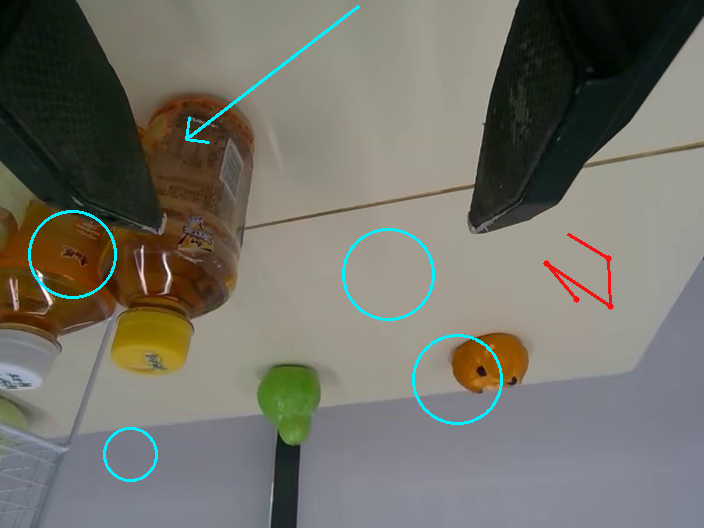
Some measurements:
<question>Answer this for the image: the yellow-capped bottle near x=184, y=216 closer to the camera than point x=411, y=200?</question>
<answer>yes</answer>
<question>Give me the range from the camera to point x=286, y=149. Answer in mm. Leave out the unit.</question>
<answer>284</answer>
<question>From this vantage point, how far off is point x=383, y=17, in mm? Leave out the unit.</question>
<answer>221</answer>
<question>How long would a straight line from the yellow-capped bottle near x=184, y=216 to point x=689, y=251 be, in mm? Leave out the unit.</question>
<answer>411</answer>
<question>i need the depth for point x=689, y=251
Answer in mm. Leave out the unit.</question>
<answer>381</answer>
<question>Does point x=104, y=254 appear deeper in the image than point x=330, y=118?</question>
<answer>no</answer>
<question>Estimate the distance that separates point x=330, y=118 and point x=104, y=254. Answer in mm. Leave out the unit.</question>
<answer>145</answer>
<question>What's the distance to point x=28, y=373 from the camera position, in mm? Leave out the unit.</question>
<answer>186</answer>
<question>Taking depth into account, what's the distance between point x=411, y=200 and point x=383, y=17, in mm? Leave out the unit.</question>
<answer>130</answer>
